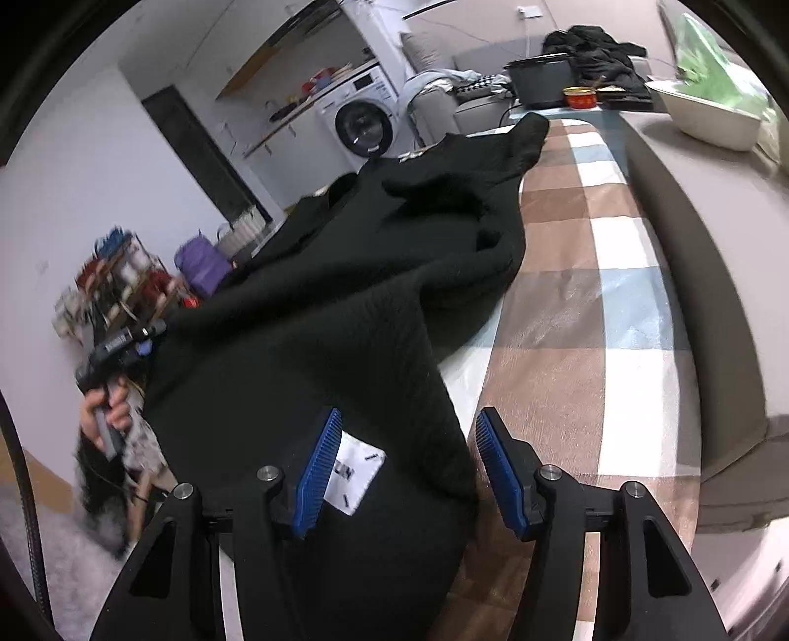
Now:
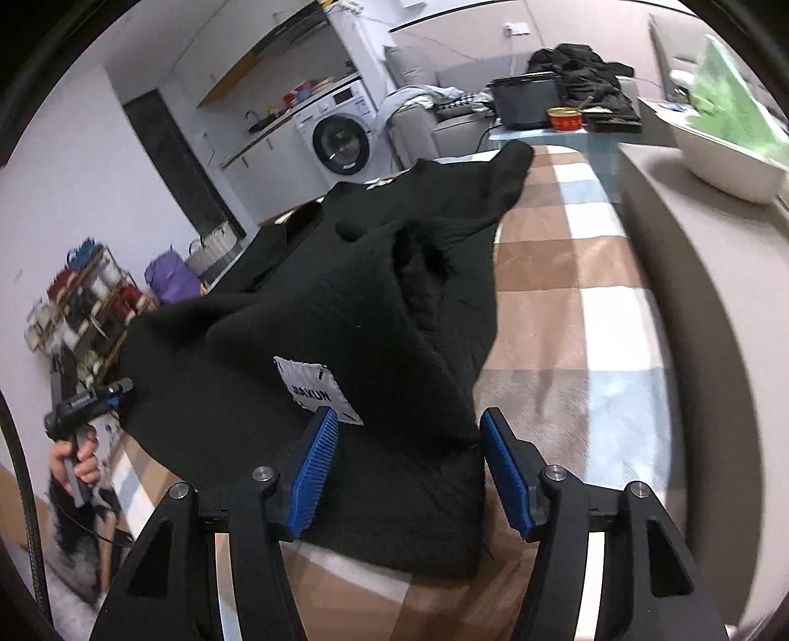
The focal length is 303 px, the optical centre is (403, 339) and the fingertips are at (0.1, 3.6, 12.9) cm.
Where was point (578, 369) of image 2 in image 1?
[590, 268]
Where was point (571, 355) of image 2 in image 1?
[585, 260]
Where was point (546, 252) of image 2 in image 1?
[561, 196]
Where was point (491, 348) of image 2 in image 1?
[522, 260]
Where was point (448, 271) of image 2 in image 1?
[483, 210]
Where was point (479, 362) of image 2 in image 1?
[511, 270]
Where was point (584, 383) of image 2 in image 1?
[596, 276]
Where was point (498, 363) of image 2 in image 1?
[528, 269]
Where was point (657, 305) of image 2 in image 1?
[653, 228]
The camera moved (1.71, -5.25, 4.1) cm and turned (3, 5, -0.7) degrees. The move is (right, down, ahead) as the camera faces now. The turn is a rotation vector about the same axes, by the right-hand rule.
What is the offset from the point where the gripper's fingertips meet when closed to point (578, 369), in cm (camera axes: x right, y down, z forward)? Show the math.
Same point in image 1: (590, 268)
Lens distortion: too large to triangulate
Depth by eye ≈ 14.1 cm
Right of the camera ≈ 9.2 cm
Down from the camera ≈ 1.6 cm
Offset = (right, down, depth) - fingertips = (9.2, 1.6, 14.1) - (0.1, 3.6, 12.9) = (9.1, -2.0, 1.2) cm
Would the fingertips close on that exact spot? no
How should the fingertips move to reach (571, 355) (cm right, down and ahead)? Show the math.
Same point in image 1: (585, 260)
Lens distortion: too large to triangulate
Depth by eye ≈ 14.9 cm
Right of the camera ≈ 9.3 cm
Down from the camera ≈ 0.9 cm
Offset = (right, down, depth) - fingertips = (9.3, 0.9, 14.9) - (0.1, 3.6, 12.9) = (9.2, -2.7, 2.0) cm
Would the fingertips close on that exact spot? no
